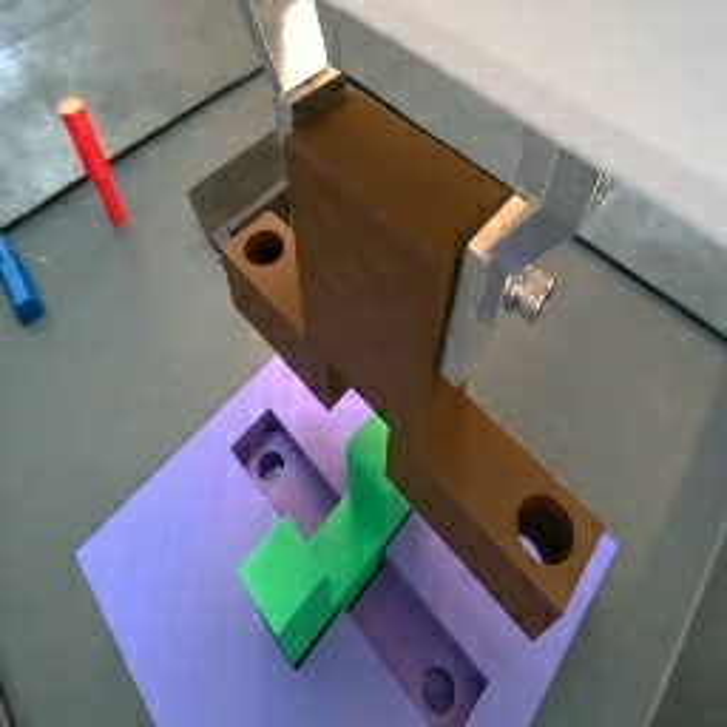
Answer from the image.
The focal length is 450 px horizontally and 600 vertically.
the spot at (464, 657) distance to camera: 24 cm
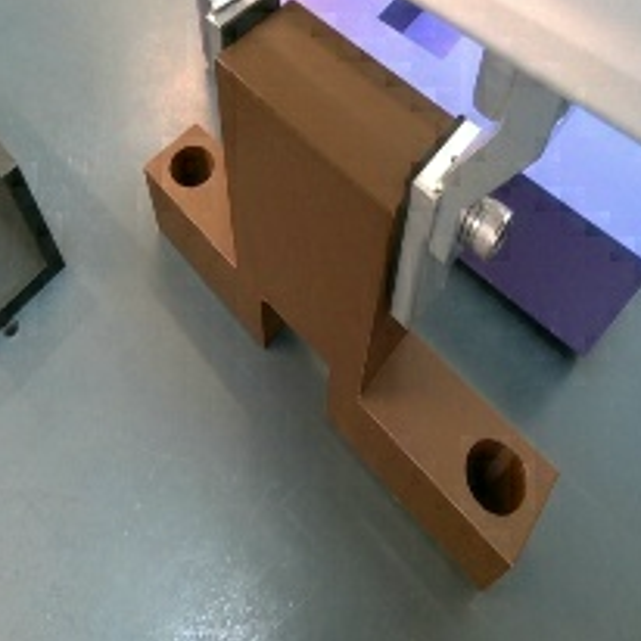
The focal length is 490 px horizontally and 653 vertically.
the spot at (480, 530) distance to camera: 15 cm
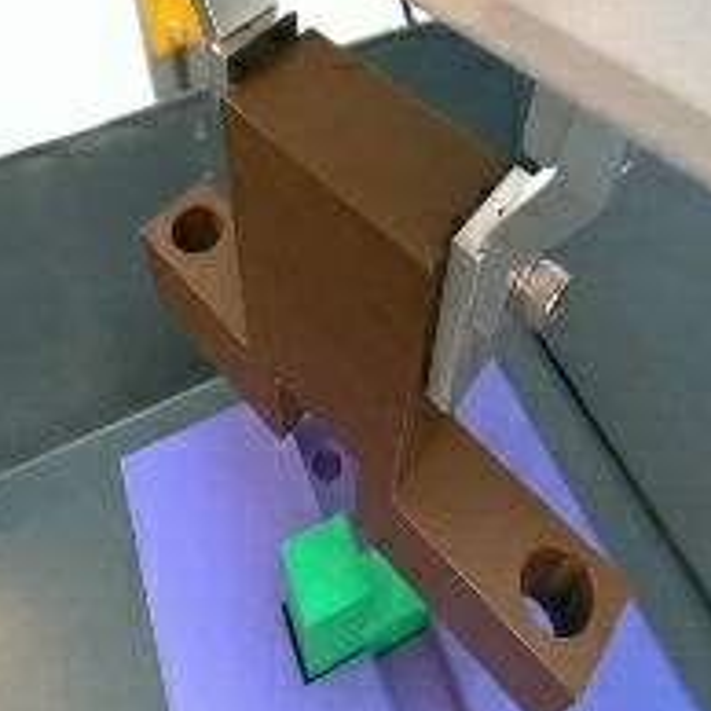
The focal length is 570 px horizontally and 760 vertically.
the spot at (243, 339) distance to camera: 19 cm
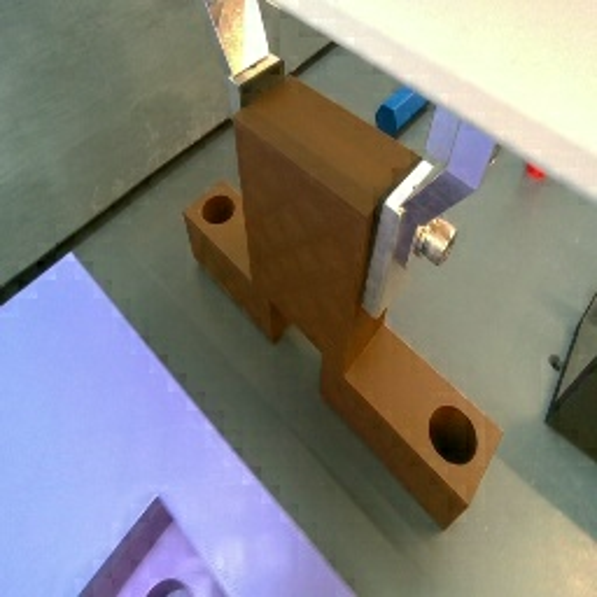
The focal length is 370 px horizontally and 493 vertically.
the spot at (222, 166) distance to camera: 29 cm
